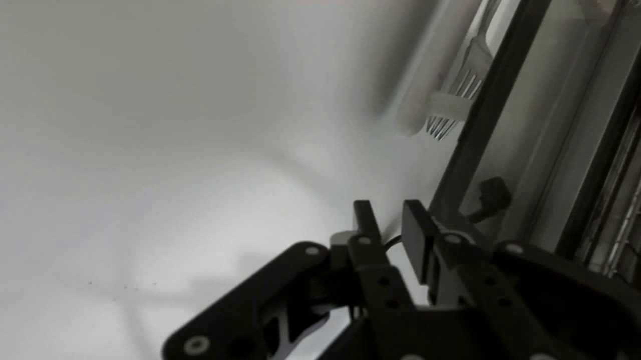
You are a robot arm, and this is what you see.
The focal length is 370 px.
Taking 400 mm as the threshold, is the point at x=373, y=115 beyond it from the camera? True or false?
False.
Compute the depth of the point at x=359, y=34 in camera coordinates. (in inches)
The point at x=359, y=34 sits about 7.9 in away.
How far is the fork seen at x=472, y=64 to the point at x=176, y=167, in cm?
~20.0 cm
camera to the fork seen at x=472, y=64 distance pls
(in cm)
24.7 cm.
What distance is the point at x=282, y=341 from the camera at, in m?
Roughly 0.102 m from the viewpoint.
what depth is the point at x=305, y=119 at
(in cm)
Estimated at 19.2 cm.
